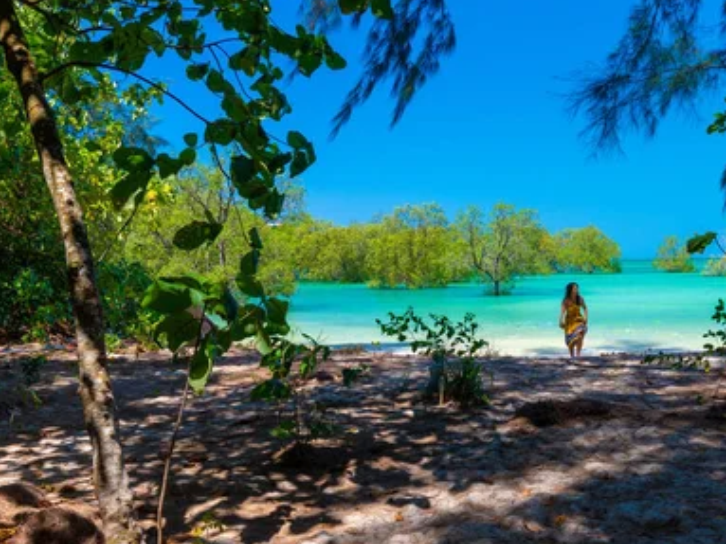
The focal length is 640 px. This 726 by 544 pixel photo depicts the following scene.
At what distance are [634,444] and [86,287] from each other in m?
3.49

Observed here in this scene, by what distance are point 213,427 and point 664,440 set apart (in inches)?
135

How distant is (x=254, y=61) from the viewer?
2.75m

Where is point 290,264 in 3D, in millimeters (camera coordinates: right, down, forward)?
(-3204, -378, 29832)

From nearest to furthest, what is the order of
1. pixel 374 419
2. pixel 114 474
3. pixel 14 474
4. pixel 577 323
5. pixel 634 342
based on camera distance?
pixel 114 474
pixel 14 474
pixel 374 419
pixel 577 323
pixel 634 342

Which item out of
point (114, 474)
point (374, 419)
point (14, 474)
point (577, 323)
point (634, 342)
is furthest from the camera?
point (634, 342)

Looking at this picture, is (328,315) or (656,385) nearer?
(656,385)

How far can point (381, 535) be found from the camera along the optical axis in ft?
10.4

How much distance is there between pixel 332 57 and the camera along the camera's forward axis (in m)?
2.58

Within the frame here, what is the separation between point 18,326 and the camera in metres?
11.8

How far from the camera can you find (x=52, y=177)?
9.15 ft

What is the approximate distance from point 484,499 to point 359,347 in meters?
7.12

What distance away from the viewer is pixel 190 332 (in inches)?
93.0

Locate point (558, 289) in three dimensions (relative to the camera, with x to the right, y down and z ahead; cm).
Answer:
(2184, 191, 6920)

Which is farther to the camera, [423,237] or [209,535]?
[423,237]

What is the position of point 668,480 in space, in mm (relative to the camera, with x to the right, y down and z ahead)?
(1775, 1214, 3578)

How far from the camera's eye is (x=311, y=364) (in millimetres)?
4232

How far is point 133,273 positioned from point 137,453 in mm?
5919

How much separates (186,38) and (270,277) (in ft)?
79.9

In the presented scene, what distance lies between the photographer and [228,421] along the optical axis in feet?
18.0

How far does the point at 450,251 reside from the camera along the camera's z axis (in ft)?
154

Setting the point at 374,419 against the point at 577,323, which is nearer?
the point at 374,419

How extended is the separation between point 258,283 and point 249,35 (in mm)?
1085
